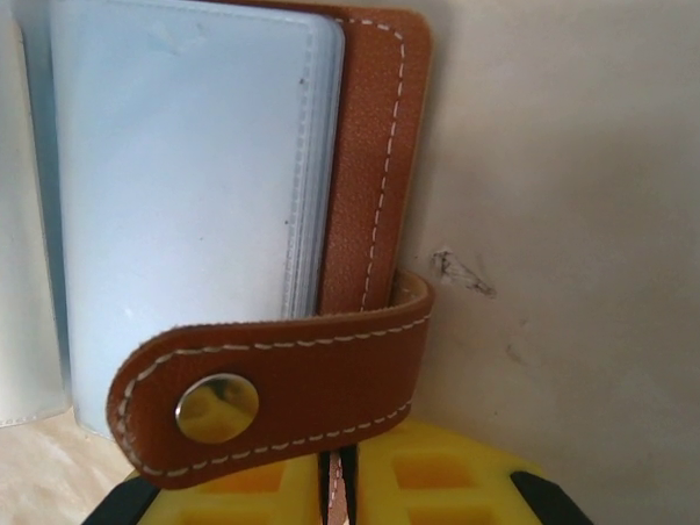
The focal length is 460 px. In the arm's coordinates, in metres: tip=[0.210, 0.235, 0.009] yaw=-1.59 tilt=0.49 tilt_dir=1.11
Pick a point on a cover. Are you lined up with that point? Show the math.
Cover: pixel (372, 142)
Going straight down, the gripper lands at: (343, 419)
Gap right in the image ≈ 0.008 m
Gap up in the image ≈ 0.056 m
Image right, in the arm's axes = (cos(yaw), sin(yaw)) = (cos(-1.59), sin(-1.59)) = (-0.019, -1.000)
Image up, in the arm's axes = (-sin(yaw), cos(yaw)) = (1.000, -0.019)
Move = gap right · image right + gap up · image up = 0.008 · (-0.019, -1.000) + 0.056 · (1.000, -0.019) = (0.056, -0.009) m
Goal = tip + move = (0.210, 0.235) + (0.056, -0.009) = (0.266, 0.226) m
Distance to move = √(0.056² + (-0.009)²) = 0.057 m
Lined up (within 0.02 m)? 0.057 ≥ 0.02, so no
